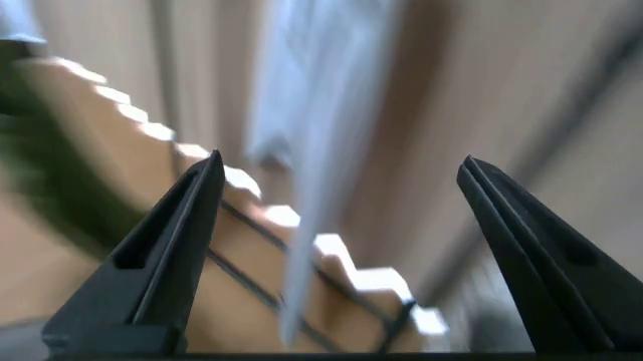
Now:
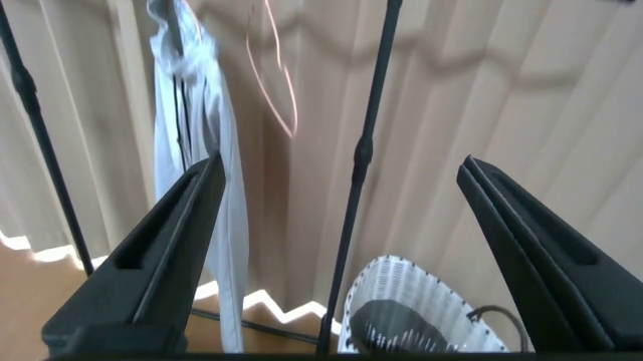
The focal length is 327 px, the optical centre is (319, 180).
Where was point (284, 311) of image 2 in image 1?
[359, 268]
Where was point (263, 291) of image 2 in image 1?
[343, 242]
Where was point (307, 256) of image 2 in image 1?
[414, 215]
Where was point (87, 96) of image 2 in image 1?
out of view
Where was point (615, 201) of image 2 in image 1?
out of view
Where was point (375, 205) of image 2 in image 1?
[555, 164]
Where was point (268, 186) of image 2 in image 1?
[395, 103]
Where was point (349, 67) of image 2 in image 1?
out of view
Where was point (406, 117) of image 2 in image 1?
out of view
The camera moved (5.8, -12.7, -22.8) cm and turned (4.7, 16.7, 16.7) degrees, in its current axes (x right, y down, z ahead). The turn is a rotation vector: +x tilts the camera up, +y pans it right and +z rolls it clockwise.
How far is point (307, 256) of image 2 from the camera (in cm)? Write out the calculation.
Match in image 1: (414, 215)
Lens distortion: small
Corrected for the turn = (414, 215) rotated by (-4.7, -16.7, -16.7) degrees = (327, 226)
Disparity in y = 226 − 256 = -30 px
Pixels from centre = 226 − 180 = 46 px
Depth = (focal length × move down − pixels from centre × move ahead) / disparity = (327 × (-12.7) − 46 × (-22.8)) / (-30) = (-4152.9 − (-1048.8)) / (-30) = -3104.1 / (-30) = 103.5 cm
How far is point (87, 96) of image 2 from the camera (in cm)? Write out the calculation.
Match in image 1: out of view, so can't triangulate
Estimated depth ≈ 82.2 cm
